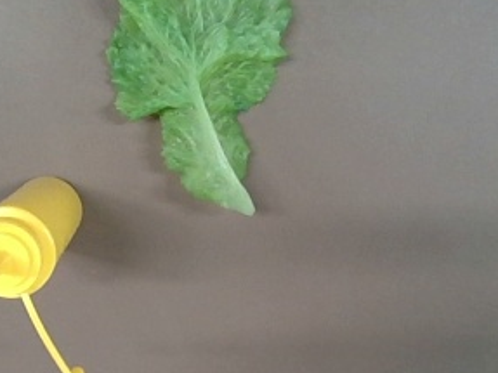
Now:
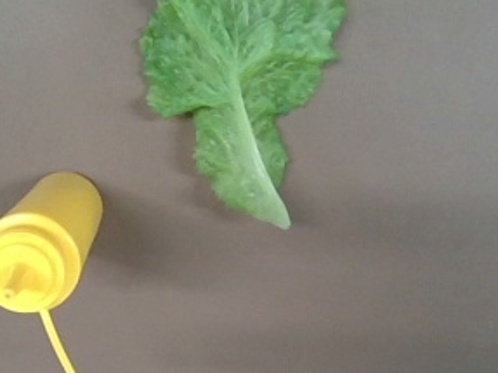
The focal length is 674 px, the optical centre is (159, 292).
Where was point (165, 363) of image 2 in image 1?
[151, 352]
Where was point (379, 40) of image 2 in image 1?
[326, 37]
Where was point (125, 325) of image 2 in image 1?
[111, 318]
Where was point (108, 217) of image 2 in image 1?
[88, 217]
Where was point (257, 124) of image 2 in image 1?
[219, 120]
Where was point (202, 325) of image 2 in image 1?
[182, 314]
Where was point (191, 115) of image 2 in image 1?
[157, 116]
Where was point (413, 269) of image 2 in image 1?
[378, 249]
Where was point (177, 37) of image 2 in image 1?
[140, 46]
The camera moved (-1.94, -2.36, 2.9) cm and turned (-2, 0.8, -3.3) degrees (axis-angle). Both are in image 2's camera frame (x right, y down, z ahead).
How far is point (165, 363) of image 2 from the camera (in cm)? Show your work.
Same point in image 1: (151, 352)
Lens distortion: small
With the camera's turn undone = (151, 352) rotated by (2, -0.8, 3.3) degrees = (139, 328)
Parallax in y = 328 − 363 = -35 px
Pixels from centre = 328 − 292 = 36 px
Depth = (focal length × move down − pixels from centre × move ahead) / parallax = (674 × (-2.36) − 36 × 2.9) / (-35) = (-1590.64 − 104.4) / (-35) = -1695.04 / (-35) = 48.4 cm
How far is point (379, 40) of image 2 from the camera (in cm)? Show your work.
Same point in image 1: (326, 37)
Lens distortion: small
With the camera's turn undone = (326, 37) rotated by (2, -0.8, 3.3) degrees = (333, 21)
Parallax in x = 333 − 379 = -46 px
Pixels from centre = 333 − 159 = 174 px
Depth = (focal length × move right − pixels from centre × move ahead) / parallax = (674 × (-1.94) − 174 × 2.9) / (-46) = (-1307.56 − 504.6) / (-46) = -1812.16 / (-46) = 39.4 cm
